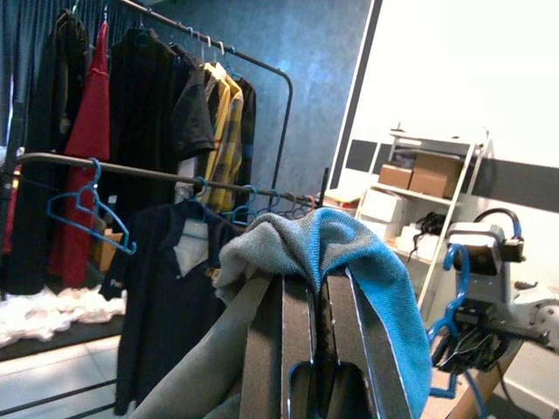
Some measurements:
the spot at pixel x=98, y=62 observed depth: 96cm.
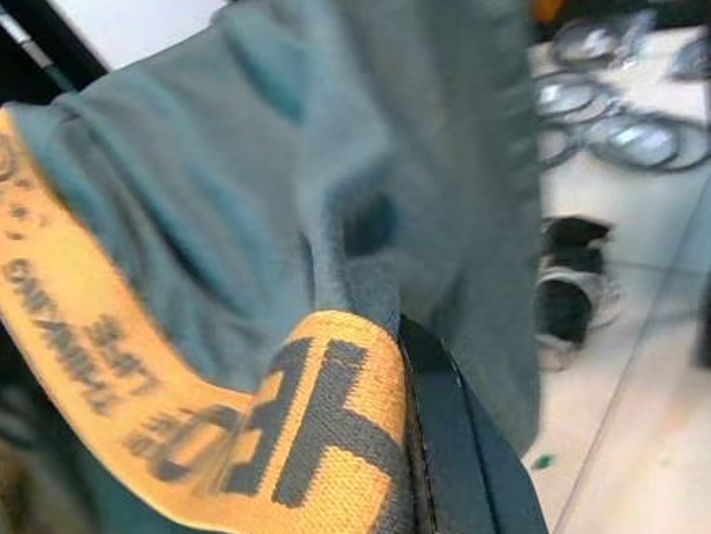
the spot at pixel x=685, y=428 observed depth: 90cm.
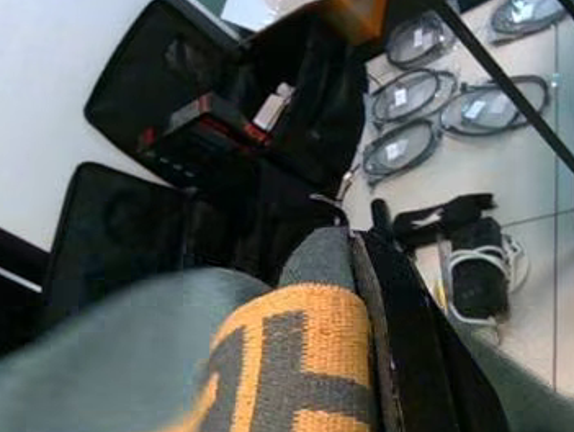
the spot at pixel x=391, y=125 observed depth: 146cm.
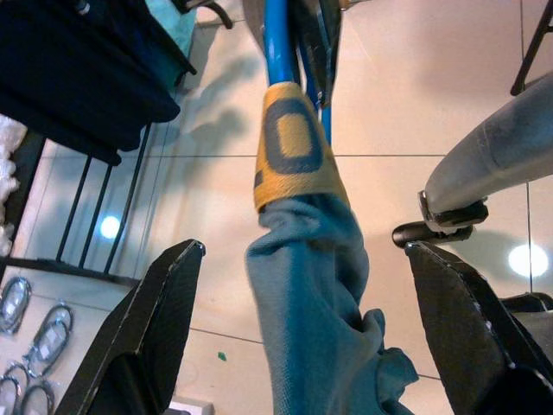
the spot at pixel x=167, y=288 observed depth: 8cm.
